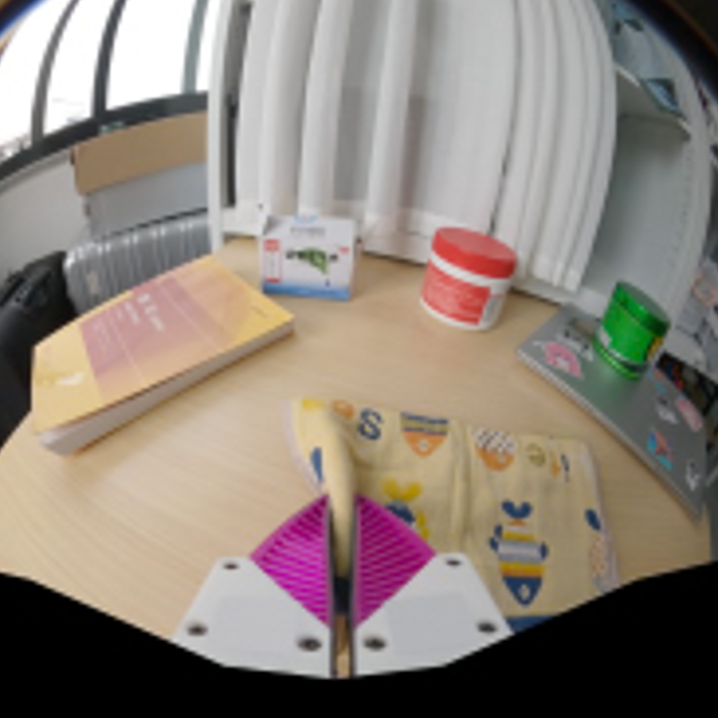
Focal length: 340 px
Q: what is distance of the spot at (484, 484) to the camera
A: Somewhere near 20.6 cm.
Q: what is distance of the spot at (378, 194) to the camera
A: Somewhere near 36.6 cm.
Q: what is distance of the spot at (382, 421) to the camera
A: Somewhere near 23.7 cm.
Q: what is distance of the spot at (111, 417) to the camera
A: Somewhere near 19.7 cm.
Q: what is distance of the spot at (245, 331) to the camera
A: Somewhere near 28.1 cm.
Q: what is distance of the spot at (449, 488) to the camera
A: Somewhere near 20.3 cm.
